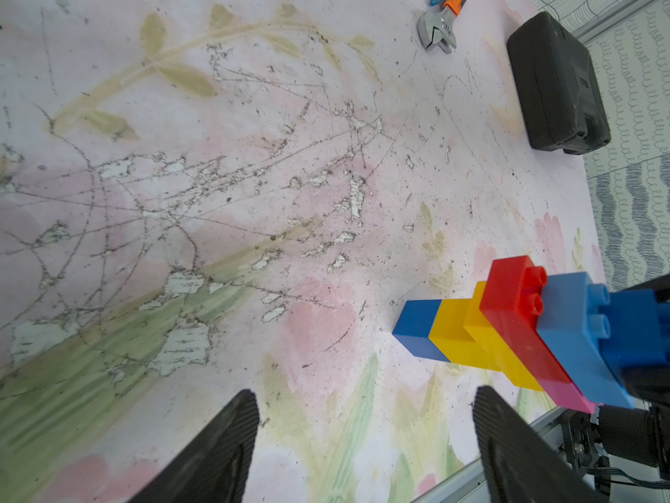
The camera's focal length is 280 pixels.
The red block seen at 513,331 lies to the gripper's right.
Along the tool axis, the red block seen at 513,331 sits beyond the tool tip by 5 cm.
